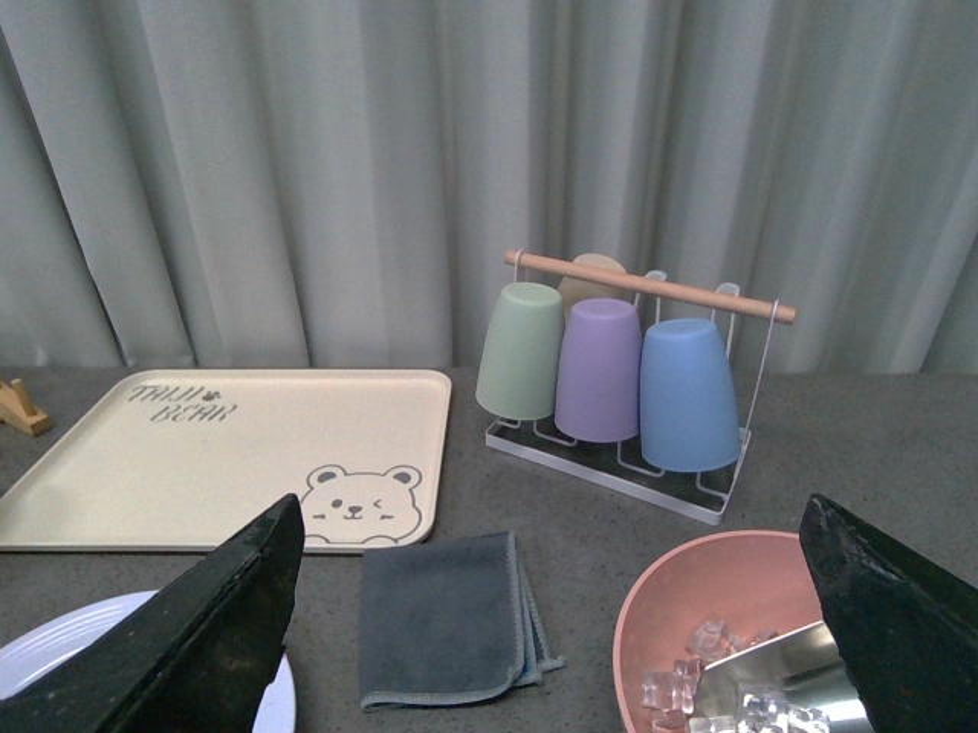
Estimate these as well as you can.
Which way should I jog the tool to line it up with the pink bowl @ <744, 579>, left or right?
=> I'm going with right.
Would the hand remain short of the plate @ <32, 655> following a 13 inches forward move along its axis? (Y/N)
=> N.
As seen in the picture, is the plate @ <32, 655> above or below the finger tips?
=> The plate @ <32, 655> appears below the finger tips in the picture.
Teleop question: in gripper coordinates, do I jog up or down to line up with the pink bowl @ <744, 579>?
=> Move the gripper down.
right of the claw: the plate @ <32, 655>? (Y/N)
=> N.
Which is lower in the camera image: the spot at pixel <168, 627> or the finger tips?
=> The spot at pixel <168, 627> is lower in the camera image.
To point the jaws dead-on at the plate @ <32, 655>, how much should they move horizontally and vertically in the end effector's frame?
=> Shift 30.5 centimeters to the left and 28.4 centimeters down.
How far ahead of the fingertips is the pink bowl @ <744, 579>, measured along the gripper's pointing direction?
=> 18.7 centimeters ahead.
